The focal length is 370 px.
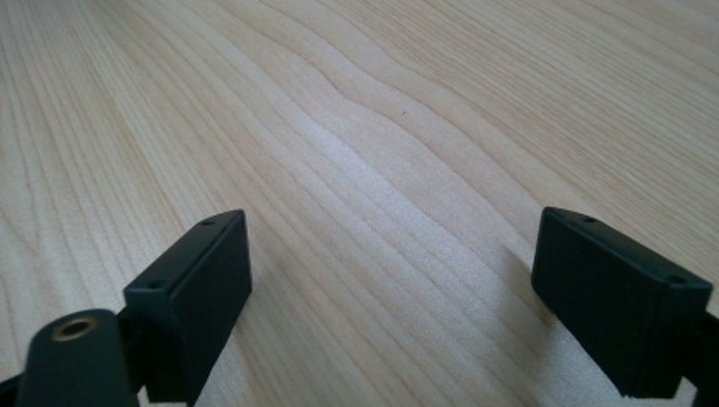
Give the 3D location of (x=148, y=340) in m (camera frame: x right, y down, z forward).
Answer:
(-0.033, 0.021, 0.057)

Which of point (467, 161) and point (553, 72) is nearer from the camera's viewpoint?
point (467, 161)

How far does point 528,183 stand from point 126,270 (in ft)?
0.407

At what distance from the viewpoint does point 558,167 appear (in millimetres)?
121

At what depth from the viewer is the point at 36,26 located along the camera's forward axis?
156mm

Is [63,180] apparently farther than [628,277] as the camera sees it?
Yes

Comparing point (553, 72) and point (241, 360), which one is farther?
point (553, 72)

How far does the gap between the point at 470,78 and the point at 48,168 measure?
0.151 m

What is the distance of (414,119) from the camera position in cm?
13.1

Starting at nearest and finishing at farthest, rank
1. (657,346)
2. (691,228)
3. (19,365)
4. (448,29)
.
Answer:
(657,346), (19,365), (691,228), (448,29)

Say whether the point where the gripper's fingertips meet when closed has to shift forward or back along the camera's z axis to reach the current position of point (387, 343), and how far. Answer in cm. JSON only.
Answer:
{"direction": "back", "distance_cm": 1.7}

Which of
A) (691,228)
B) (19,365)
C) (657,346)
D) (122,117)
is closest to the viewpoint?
(657,346)

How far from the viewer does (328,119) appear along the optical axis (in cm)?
13.1

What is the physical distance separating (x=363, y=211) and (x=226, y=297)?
5.0 centimetres

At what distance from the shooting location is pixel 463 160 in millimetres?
123

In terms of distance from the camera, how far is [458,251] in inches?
4.22

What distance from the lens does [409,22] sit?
15.7 centimetres

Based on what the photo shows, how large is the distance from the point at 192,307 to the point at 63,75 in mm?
135

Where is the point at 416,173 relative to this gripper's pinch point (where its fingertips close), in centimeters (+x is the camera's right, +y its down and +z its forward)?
(1.0, -1.6, 0.8)

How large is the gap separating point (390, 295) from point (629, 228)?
0.249ft

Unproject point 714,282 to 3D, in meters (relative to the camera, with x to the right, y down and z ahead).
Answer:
(0.099, 0.022, 0.103)

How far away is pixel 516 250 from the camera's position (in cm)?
10.7

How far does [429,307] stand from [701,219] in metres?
0.089

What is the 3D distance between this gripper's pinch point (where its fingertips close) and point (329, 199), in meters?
0.020

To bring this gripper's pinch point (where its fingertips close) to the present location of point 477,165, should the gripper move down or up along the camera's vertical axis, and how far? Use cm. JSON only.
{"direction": "up", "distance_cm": 1.9}

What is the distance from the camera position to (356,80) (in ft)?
0.462

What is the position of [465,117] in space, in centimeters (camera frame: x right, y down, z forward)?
(3.8, -3.1, 13.2)
